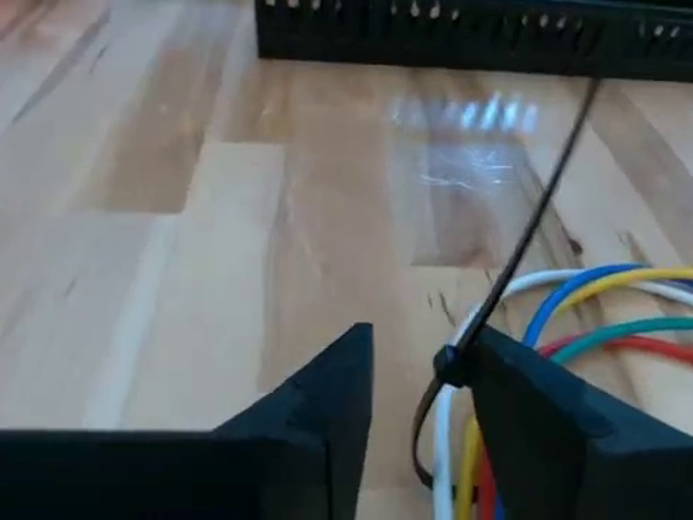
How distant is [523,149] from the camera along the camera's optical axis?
0.25m

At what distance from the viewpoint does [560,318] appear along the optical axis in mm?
174

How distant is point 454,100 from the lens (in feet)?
0.93

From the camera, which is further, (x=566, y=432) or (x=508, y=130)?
(x=508, y=130)

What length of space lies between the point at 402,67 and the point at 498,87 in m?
0.07

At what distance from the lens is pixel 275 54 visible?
0.30 metres

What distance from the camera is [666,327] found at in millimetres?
168

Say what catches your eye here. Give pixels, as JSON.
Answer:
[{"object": "black zip tie", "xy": [529, 230]}]

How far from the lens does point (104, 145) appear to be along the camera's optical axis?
0.23 meters

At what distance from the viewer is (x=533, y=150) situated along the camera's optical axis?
0.825 ft

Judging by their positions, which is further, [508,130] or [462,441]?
[508,130]

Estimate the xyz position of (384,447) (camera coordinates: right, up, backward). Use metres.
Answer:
(0.011, -0.055, -0.136)

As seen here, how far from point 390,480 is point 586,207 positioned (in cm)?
16.6

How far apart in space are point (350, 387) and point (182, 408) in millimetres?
89

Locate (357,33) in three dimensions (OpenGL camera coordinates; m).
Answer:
(0.007, 0.144, -0.298)

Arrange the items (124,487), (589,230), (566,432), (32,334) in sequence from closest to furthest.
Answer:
1. (124,487)
2. (566,432)
3. (32,334)
4. (589,230)

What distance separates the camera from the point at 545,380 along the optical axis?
0.233ft

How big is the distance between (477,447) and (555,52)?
287 mm
